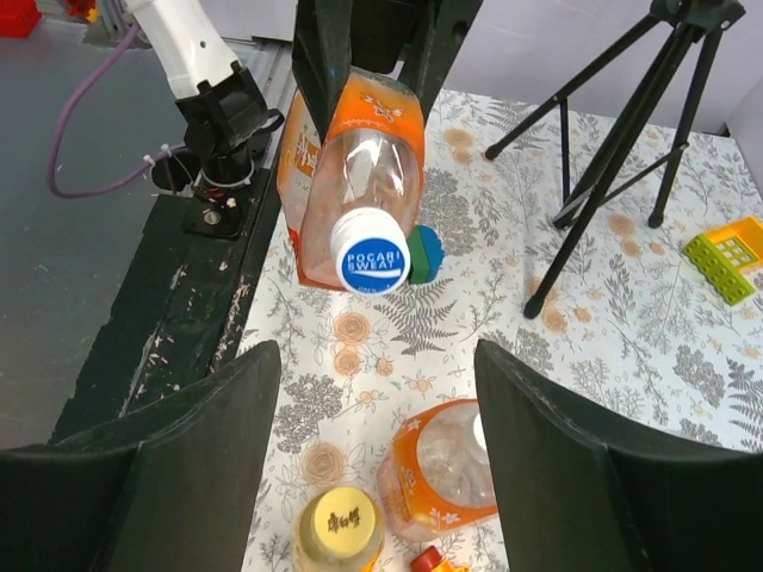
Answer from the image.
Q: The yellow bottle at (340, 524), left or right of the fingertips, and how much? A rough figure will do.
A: 2 cm to the left
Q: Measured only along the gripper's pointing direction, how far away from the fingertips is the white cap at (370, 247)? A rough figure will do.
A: Approx. 4 cm
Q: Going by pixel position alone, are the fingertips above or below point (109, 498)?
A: Above
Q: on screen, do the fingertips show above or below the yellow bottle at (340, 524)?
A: Above
